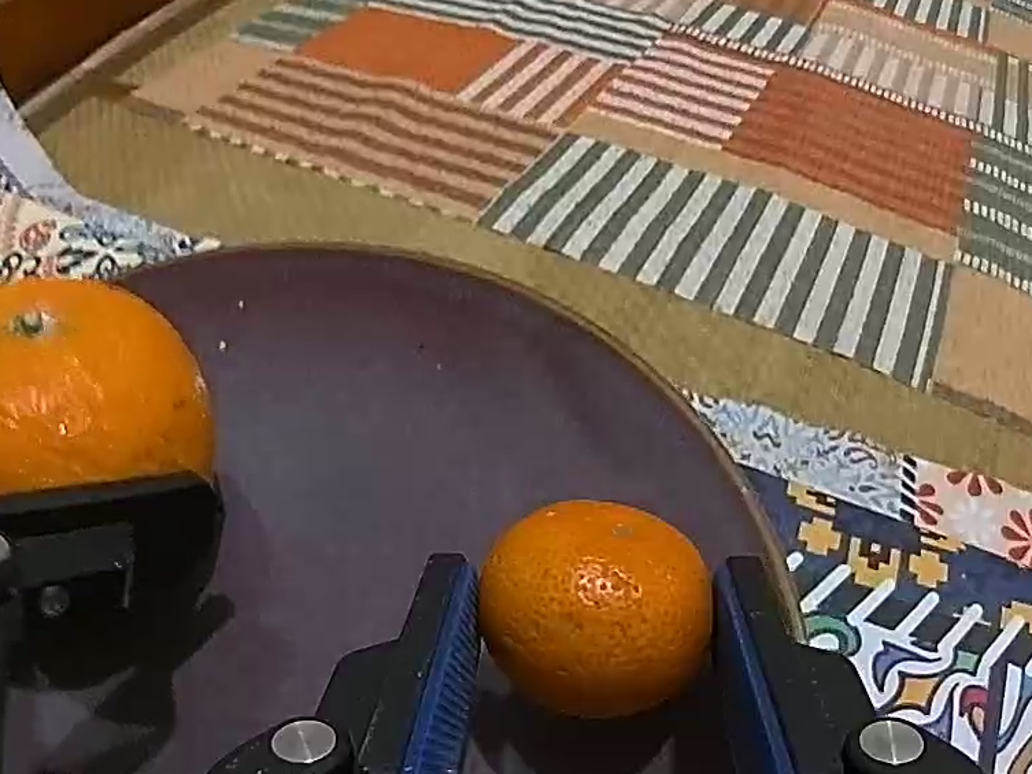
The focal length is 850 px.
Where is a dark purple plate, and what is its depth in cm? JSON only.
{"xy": [402, 406], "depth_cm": 17.2}
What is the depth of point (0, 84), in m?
0.543
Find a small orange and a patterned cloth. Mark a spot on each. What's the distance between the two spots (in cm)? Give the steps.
Small orange: pixel (592, 592), depth ≈ 11.0 cm
Patterned cloth: pixel (843, 147), depth ≈ 62.5 cm
Difference in the image plane ≈ 28.9 cm
Depth difference = 62.5 - 11.0 = 51.5 cm
Total distance = √(difference in the image plane² + depth difference²) = √(28.9² + 51.5²) = 59.1 cm
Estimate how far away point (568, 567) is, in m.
0.112
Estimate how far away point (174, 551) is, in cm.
12.1
